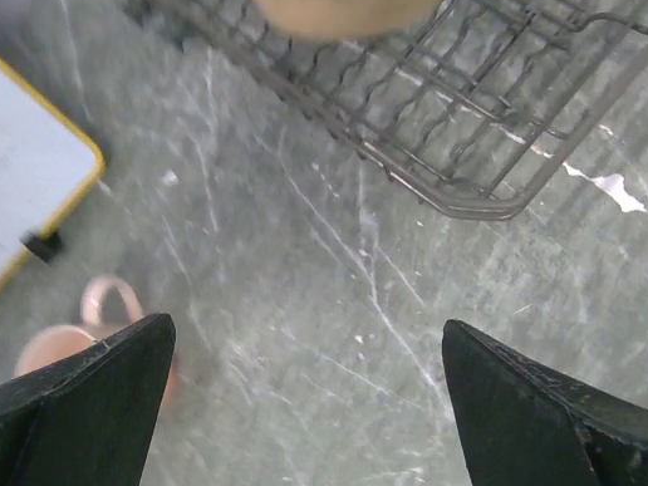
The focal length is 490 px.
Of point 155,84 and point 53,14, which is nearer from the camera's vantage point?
point 155,84

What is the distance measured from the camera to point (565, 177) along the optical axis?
36.0 cm

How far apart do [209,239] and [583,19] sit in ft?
1.106

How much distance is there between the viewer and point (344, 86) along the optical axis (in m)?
0.414

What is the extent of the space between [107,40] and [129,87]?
0.059m

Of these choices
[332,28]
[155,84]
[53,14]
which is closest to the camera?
[332,28]

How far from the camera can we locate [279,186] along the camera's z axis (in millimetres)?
416

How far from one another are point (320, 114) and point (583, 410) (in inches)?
14.20

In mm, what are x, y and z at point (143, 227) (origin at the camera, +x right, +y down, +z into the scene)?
(-164, -14, 444)

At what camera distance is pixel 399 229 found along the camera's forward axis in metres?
0.385

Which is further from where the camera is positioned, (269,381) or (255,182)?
(255,182)

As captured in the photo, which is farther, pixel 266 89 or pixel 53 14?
pixel 53 14

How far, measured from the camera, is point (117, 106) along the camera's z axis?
47.0cm

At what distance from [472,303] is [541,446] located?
0.920 feet

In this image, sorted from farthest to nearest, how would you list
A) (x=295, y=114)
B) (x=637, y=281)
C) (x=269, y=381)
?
(x=295, y=114) > (x=269, y=381) > (x=637, y=281)

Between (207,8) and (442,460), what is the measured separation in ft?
1.428

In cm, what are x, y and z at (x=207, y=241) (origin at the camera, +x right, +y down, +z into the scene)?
(-10.1, -0.1, 42.5)

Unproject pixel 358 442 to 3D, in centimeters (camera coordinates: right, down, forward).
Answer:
(2.6, 15.3, 36.9)

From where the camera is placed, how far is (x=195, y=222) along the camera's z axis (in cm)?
43.1

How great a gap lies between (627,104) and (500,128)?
0.086 m

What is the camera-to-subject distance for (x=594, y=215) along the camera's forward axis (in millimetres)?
351

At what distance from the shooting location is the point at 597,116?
0.357 m

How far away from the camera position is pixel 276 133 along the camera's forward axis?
423 mm
